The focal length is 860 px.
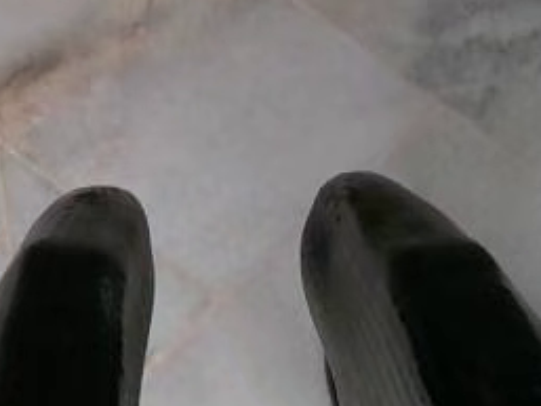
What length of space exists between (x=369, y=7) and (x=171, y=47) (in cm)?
16.4

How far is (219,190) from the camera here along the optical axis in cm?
68.6

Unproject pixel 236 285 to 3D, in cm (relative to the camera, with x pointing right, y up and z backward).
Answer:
(-2.8, -6.5, -68.0)

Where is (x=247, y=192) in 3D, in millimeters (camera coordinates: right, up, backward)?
(-20, 8, -685)

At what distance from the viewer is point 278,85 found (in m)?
0.691

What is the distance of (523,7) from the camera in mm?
691

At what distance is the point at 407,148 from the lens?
2.248 feet

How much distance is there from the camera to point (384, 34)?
692 mm

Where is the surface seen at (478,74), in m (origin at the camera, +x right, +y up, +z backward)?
(0.162, 0.101, -0.688)

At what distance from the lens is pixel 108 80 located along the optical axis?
693 millimetres

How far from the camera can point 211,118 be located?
690 mm

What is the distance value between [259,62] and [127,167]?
0.138 m

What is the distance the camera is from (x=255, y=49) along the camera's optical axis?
693mm

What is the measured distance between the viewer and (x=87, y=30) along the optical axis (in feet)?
2.283
